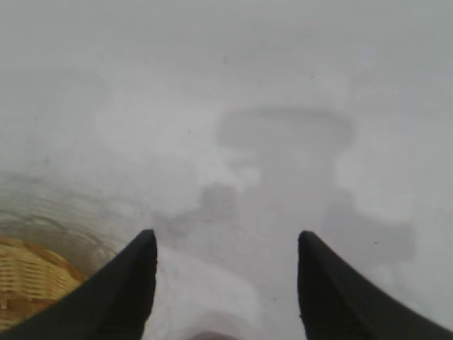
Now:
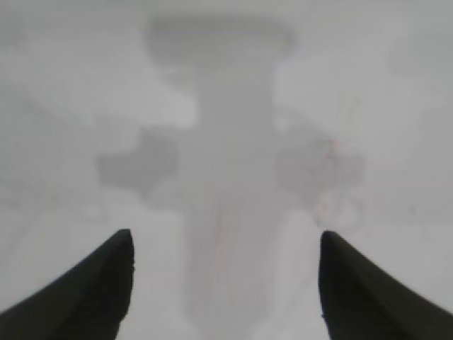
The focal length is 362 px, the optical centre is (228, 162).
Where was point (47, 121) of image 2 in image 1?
[285, 221]
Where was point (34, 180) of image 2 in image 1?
[259, 275]
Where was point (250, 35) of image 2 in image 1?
out of view
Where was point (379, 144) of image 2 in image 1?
out of view
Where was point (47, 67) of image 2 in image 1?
[296, 172]
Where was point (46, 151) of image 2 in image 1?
[277, 249]
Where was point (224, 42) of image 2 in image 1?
out of view
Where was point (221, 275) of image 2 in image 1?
out of view
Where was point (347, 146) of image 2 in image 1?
out of view
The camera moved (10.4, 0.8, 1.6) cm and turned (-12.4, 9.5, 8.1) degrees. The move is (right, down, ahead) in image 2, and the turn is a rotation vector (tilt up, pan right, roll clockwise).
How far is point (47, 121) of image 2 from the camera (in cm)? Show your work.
In image 1: (285, 221)
Lens distortion: small
Corrected for the turn = (285, 221) rotated by (12.4, -9.5, -8.1) degrees = (226, 138)
Disparity in x = 226 - 47 = 179 px
Pixels from centre = 226 - 228 = -2 px
Depth = (focal length · move right - pixels from centre · move ahead) / disparity = (362 · 10.4 - (-2) · 1.6) / 179 = (3764.8 - (-3.2)) / 179 = 3768 / 179 = 21.1 cm
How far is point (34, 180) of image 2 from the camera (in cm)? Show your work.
In image 1: (259, 275)
Lens distortion: small
Corrected for the turn = (259, 275) rotated by (12.4, -9.5, -8.1) degrees = (208, 192)
Disparity in x = 208 - 34 = 174 px
Pixels from centre = 208 - 228 = -20 px
Depth = (focal length · move right - pixels from centre · move ahead) / disparity = (362 · 10.4 - (-20) · 1.6) / 174 = (3764.8 - (-32)) / 174 = 3796.8 / 174 = 21.8 cm
